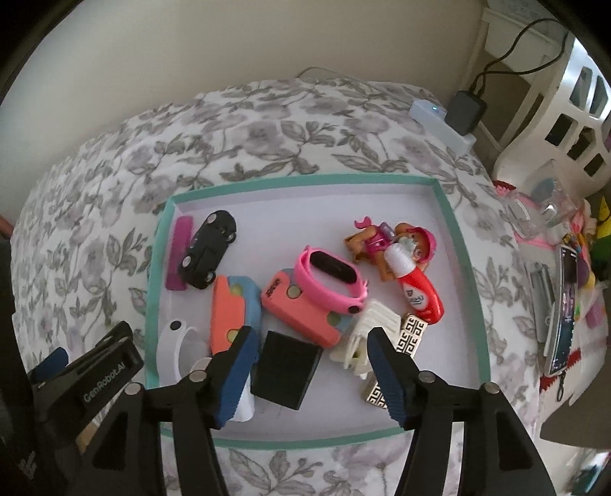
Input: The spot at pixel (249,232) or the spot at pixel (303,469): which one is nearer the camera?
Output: spot at pixel (303,469)
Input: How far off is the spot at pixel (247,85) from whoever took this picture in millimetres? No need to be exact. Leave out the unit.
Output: 350
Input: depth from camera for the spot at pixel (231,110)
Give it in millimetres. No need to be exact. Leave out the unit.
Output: 314
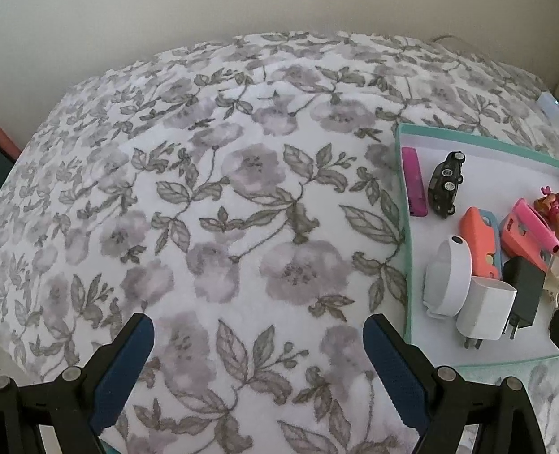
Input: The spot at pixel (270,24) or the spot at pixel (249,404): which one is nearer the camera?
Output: spot at pixel (249,404)
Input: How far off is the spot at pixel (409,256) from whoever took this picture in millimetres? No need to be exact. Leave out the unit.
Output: 202
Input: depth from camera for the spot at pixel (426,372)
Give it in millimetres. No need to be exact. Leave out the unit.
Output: 69
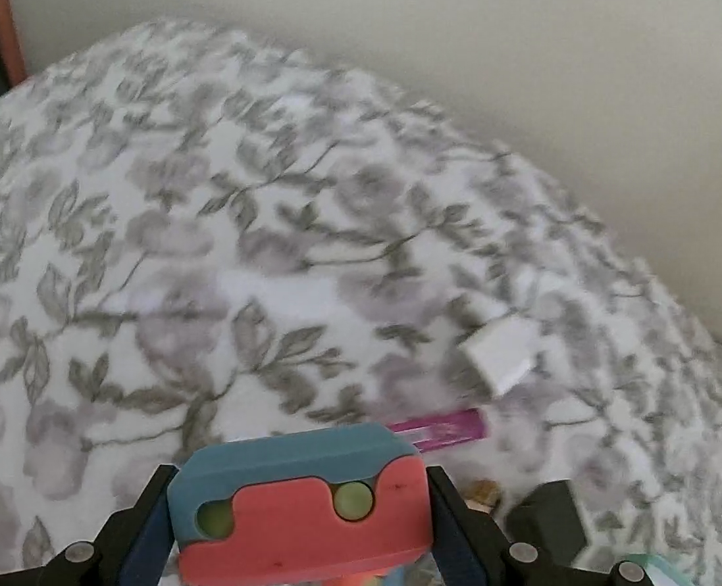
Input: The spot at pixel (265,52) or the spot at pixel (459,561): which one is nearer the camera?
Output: spot at pixel (459,561)
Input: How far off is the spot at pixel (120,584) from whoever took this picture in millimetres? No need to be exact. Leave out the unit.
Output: 50
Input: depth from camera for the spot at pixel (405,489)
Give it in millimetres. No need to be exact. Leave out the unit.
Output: 94
